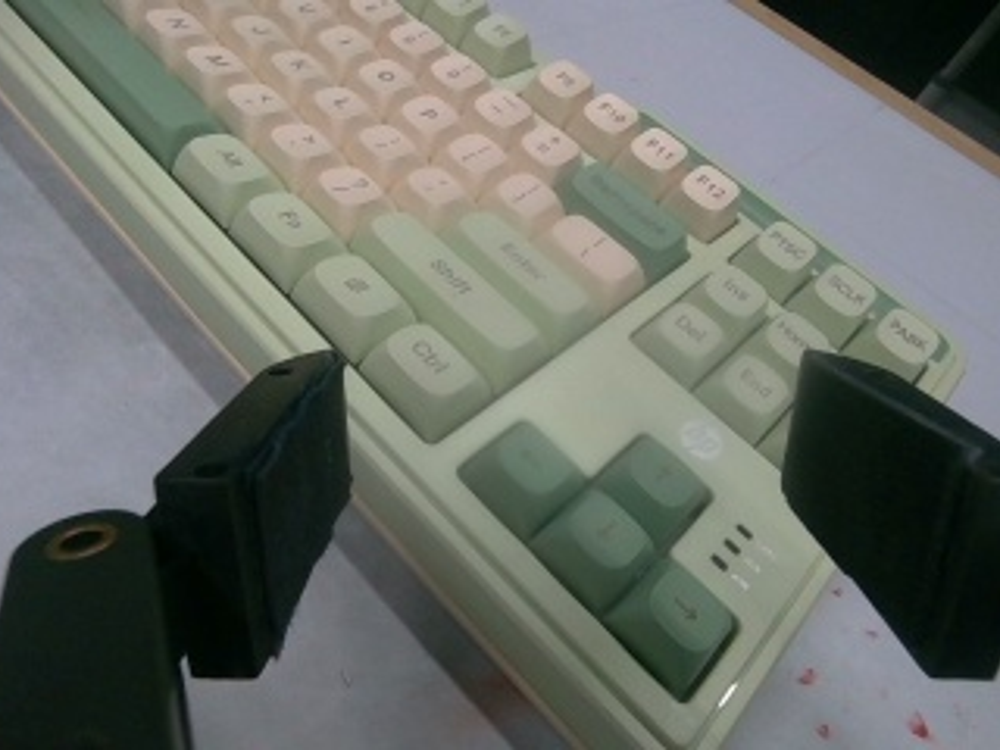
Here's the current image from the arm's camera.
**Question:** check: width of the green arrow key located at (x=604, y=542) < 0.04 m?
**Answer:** yes

